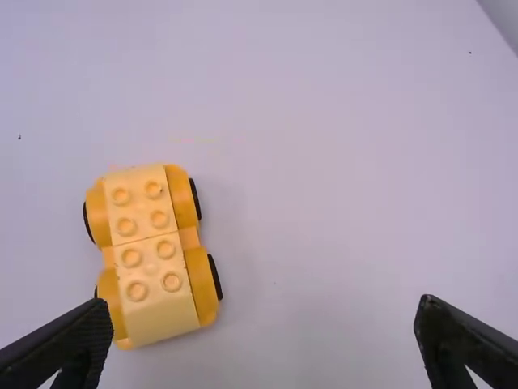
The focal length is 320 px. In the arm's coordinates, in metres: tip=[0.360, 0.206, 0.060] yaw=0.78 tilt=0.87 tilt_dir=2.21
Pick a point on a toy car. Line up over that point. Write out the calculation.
Toy car: pixel (184, 195)
Spot straight below the gripper: (235, 324)
Error right in the image: about -0.032 m
Error up in the image: about 0.064 m
Image right, in the arm's axes = (cos(yaw), sin(yaw)) = (cos(0.78), sin(0.78)) = (0.711, 0.703)
Image up, in the arm's axes = (-sin(yaw), cos(yaw)) = (-0.703, 0.711)
Move = error right * image right + error up * image up = -0.032 * (0.711, 0.703) + 0.064 * (-0.703, 0.711) = (-0.068, 0.023) m
New position = tip + move = (0.360, 0.206) + (-0.068, 0.023) = (0.292, 0.229) m
Distance to move = sqrt((-0.068)^2 + 0.023^2) = 0.072 m
Lined up to begin with (within 0.02 m)? 0.072 >= 0.02, so no
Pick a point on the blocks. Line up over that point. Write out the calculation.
Blocks: pixel (147, 223)
Spot straight below the gripper: (235, 324)
Error right in the image: about -0.048 m
Error up in the image: about 0.045 m
Image right, in the arm's axes = (cos(yaw), sin(yaw)) = (cos(0.78), sin(0.78)) = (0.711, 0.703)
Image up, in the arm's axes = (-sin(yaw), cos(yaw)) = (-0.703, 0.711)
Move = error right * image right + error up * image up = -0.048 * (0.711, 0.703) + 0.045 * (-0.703, 0.711) = (-0.066, -0.002) m
New position = tip + move = (0.360, 0.206) + (-0.066, -0.002) = (0.294, 0.204) m
Distance to move = sqrt((-0.066)^2 + (-0.002)^2) = 0.066 m
Lined up to begin with (within 0.02 m)? 0.066 >= 0.02, so no
